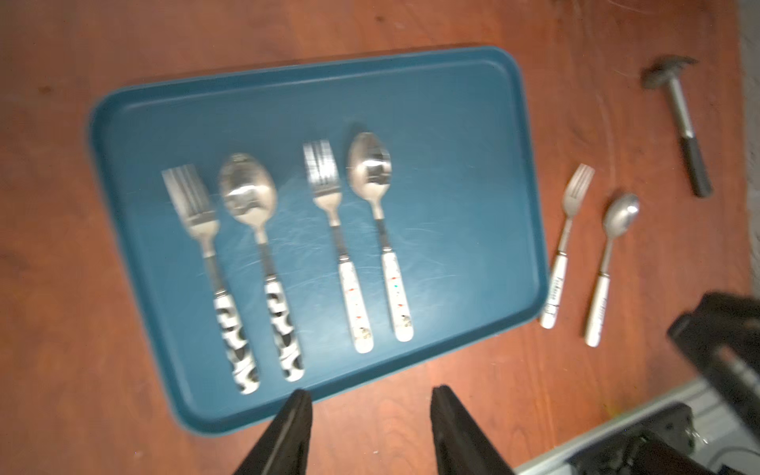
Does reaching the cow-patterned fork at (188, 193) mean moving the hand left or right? left
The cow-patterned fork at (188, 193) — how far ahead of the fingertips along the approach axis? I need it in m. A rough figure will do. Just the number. 0.14
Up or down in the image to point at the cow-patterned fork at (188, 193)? up
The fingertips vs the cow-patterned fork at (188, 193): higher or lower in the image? lower
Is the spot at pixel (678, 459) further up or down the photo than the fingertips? down
